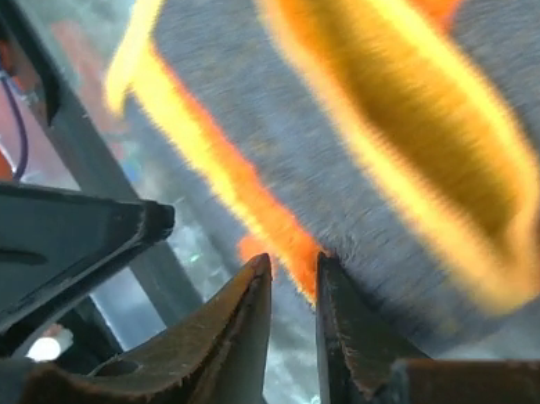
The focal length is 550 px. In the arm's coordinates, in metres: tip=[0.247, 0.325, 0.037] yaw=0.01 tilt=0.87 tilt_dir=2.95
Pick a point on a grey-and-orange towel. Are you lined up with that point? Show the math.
Grey-and-orange towel: pixel (456, 82)
Spot straight below the gripper: (304, 260)
Offset right in the image ~ 0.032 m
Offset up in the image ~ 0.065 m
Image right, in the arm's axes = (cos(yaw), sin(yaw)) = (cos(0.01), sin(0.01)) = (1.000, 0.010)
Image up, in the arm's axes = (-sin(yaw), cos(yaw)) = (-0.010, 1.000)
Move = offset right * image right + offset up * image up = 0.032 * (1.000, 0.010) + 0.065 * (-0.010, 1.000) = (0.031, 0.065) m
Target = tip + move = (0.247, 0.325) + (0.031, 0.065) = (0.278, 0.390) m
Distance to move = sqrt(0.031**2 + 0.065**2) = 0.072 m
Lined up (within 0.02 m)? 0.072 >= 0.02, so no
